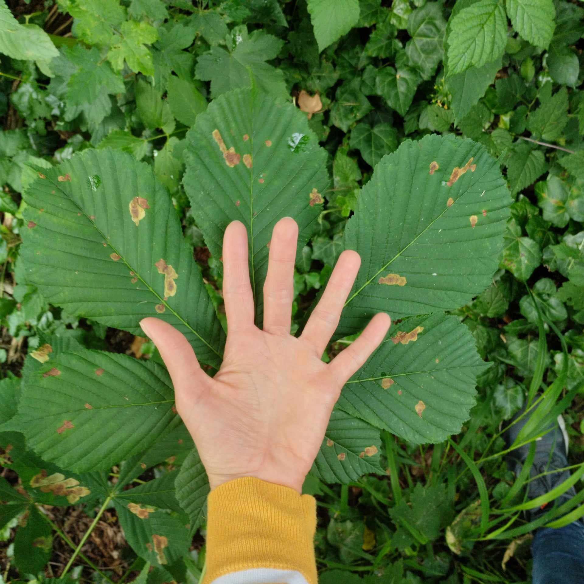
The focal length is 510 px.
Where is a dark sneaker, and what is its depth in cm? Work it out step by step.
Position in the image: (541, 461)
Endpoints: (524, 406), (550, 508)
Apparent size = √((550 − 524)² + (508 − 406)²) = 105 px
Actual size ≈ 18.0 cm
Distance from the camera = focal length × actual size ÷ apparent size = 510 × 18.0 ÷ 105 = 87.4 cm
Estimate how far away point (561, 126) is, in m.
0.68
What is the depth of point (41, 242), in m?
0.41
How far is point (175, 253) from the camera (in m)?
0.43
